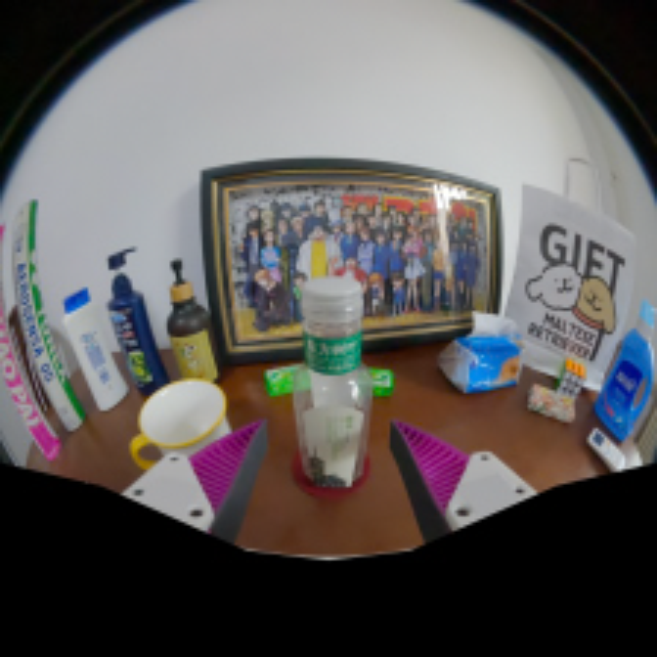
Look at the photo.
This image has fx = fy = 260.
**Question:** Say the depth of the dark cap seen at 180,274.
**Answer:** About 31.3 cm from the camera.

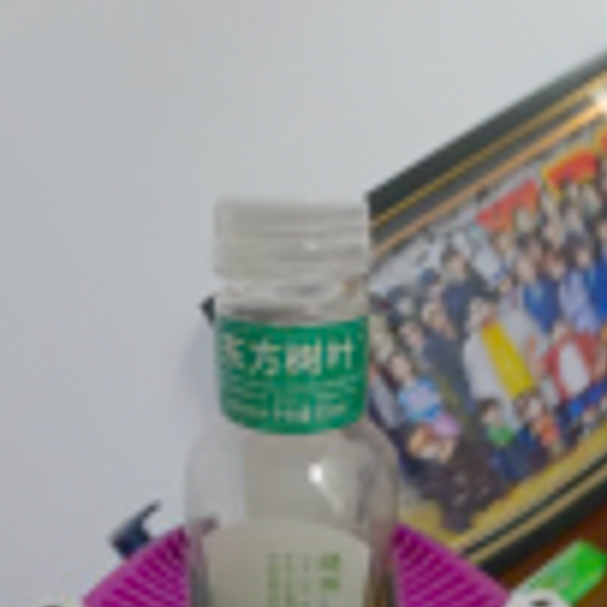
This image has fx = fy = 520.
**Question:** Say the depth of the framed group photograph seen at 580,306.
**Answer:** About 40.0 cm from the camera.

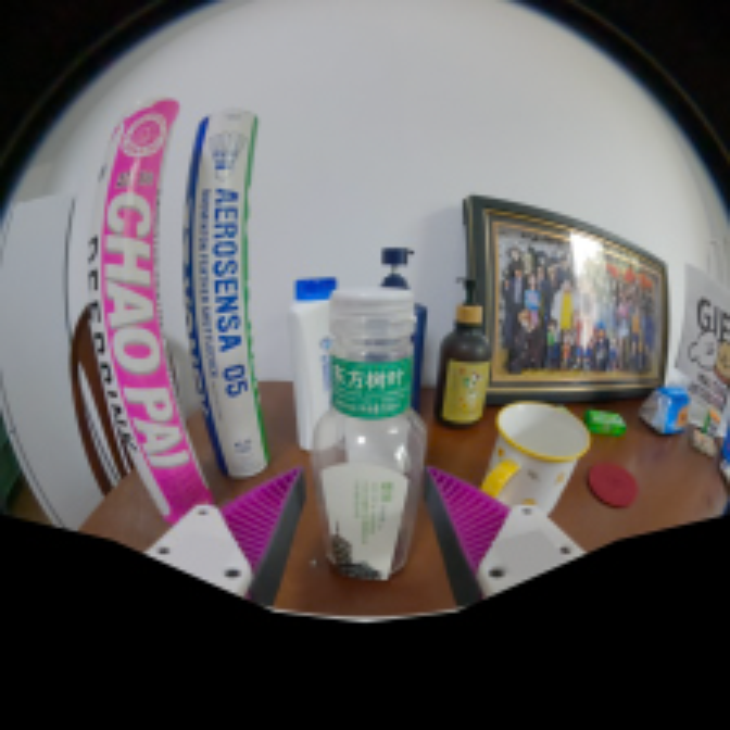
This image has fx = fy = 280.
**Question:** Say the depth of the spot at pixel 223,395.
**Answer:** About 24.0 cm from the camera.

